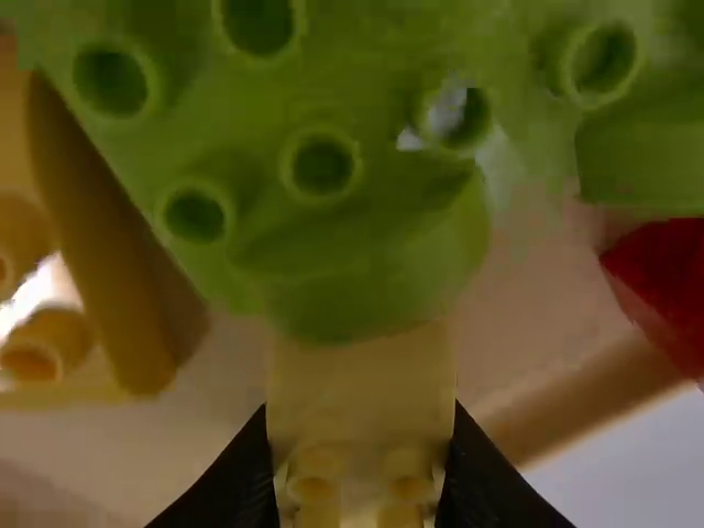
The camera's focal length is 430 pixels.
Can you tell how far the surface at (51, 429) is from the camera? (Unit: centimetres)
10.3 centimetres
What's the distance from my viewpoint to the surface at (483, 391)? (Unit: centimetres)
10.7 centimetres
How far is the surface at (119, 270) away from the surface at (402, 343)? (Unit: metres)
0.049 metres
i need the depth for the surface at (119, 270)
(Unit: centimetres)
7.0 centimetres
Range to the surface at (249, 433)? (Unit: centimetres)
7.5 centimetres
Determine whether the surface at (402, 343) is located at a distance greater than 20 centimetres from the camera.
no
